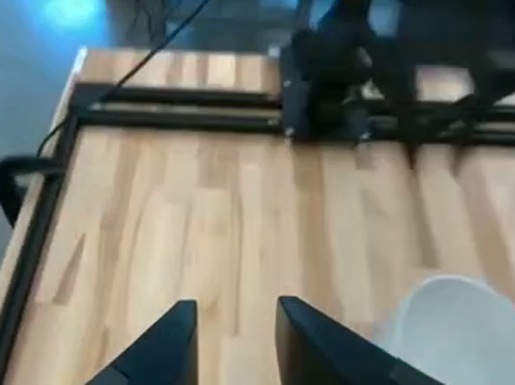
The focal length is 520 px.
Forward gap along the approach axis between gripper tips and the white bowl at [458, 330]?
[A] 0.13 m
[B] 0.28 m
B

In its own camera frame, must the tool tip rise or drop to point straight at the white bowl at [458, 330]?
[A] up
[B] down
B

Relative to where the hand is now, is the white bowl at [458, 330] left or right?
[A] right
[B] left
A

